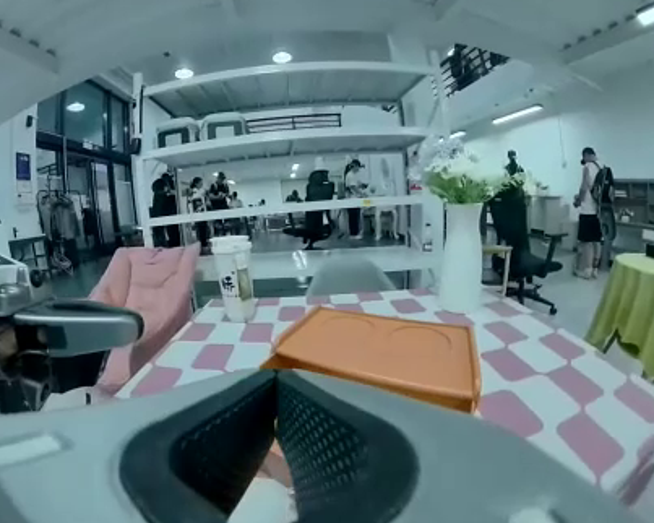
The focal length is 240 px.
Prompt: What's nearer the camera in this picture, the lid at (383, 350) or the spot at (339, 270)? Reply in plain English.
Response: Between the lid at (383, 350) and the spot at (339, 270), the one that comes first in depth is the lid at (383, 350).

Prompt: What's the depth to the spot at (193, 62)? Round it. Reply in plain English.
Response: From the viewpoint of this photo, the spot at (193, 62) is 9 feet away.

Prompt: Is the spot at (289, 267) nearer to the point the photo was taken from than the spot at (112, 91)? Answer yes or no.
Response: Yes

